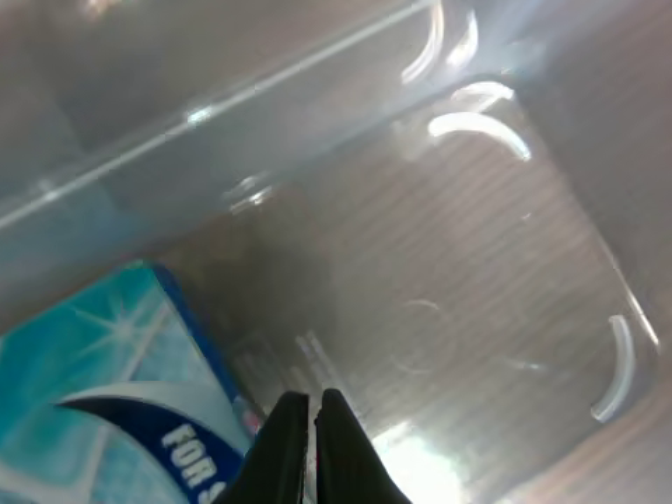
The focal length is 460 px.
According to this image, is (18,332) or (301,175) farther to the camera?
(301,175)

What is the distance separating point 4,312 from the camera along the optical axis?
0.11 meters

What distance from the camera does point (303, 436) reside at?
0.07 meters

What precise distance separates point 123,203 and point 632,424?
161mm

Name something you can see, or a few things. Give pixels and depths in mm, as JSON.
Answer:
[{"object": "blue box", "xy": [90, 399], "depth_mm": 89}]

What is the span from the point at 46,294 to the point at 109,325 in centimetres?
3.8

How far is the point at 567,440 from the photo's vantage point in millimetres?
137

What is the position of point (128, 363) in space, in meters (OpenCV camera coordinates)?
(-0.043, 0.023, 0.092)

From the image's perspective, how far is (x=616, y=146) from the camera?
146mm

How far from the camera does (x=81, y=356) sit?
9.0 centimetres

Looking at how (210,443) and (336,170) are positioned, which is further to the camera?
(336,170)

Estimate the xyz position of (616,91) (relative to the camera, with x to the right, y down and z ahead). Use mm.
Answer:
(88, -50, 148)

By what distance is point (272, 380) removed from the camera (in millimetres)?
124

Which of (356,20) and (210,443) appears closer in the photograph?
(210,443)

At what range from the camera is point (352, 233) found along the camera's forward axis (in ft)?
0.43

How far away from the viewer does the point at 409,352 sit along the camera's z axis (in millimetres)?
131

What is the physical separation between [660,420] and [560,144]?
0.09m

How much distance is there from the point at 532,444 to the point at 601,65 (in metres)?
0.12
